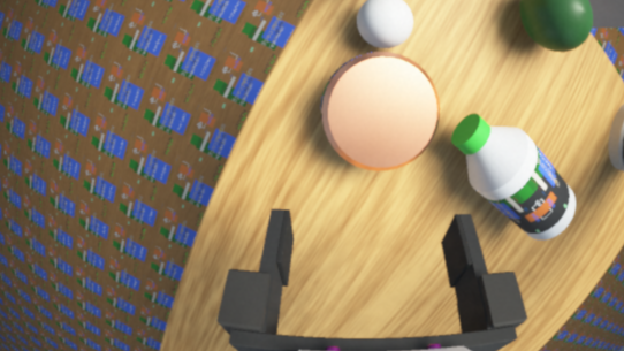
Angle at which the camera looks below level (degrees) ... 71
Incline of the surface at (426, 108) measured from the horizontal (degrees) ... 0
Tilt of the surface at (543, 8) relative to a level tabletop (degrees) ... 63
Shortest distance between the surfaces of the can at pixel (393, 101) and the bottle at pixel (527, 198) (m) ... 0.018
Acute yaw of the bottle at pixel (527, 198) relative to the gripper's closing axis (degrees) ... 33
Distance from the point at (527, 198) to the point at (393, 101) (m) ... 0.129
